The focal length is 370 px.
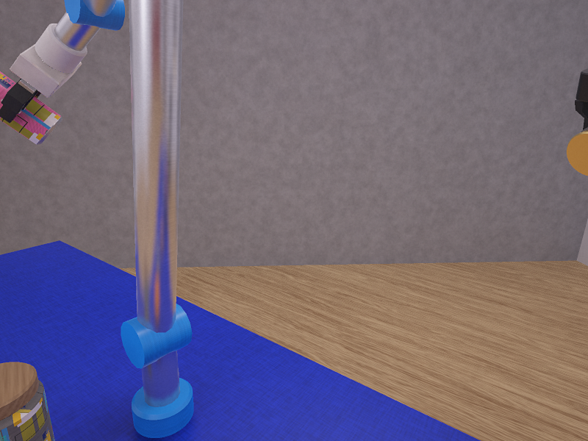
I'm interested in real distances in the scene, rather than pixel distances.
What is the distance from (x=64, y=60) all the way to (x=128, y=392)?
19.55 inches

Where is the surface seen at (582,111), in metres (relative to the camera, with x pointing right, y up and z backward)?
(0.404, 0.153, -0.517)

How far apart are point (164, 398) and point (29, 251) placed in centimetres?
79.4

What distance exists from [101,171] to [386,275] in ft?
6.944

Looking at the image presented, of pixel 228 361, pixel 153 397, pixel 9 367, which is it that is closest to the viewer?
pixel 9 367

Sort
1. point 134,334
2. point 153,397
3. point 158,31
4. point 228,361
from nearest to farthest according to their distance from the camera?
1. point 158,31
2. point 134,334
3. point 153,397
4. point 228,361

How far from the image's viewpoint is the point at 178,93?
1.089 ft

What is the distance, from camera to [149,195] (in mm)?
351

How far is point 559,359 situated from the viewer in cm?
182.2

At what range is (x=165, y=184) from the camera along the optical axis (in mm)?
352

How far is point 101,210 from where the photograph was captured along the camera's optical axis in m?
2.569

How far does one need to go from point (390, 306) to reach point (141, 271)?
208.9 centimetres

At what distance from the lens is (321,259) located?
2.842m

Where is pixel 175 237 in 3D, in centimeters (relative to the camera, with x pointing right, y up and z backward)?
(-12.5, -1.8, -38.7)

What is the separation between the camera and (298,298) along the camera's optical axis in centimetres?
233.5

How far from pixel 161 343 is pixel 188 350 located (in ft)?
0.677

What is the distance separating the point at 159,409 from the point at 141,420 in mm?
22

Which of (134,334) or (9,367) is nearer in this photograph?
(9,367)

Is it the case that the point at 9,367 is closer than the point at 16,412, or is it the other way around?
the point at 16,412

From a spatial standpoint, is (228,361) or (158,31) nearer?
(158,31)

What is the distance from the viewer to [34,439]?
0.323m

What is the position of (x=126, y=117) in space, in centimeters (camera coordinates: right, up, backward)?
(-109.7, 67.0, -241.2)

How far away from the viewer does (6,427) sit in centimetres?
30.0
